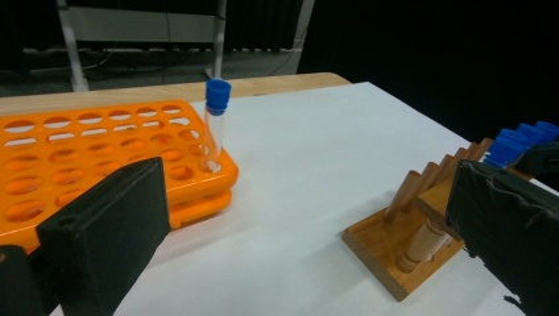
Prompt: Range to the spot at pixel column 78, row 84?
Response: 1419 millimetres

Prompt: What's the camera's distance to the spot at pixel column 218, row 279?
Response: 203 millimetres

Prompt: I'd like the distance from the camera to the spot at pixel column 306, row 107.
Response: 450 millimetres

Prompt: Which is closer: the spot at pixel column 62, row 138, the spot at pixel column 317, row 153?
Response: The spot at pixel column 62, row 138

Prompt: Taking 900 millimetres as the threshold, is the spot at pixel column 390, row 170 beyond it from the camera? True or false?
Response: False

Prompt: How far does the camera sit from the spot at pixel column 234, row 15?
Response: 2159 millimetres

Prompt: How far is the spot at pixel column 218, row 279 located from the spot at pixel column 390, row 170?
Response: 253 millimetres

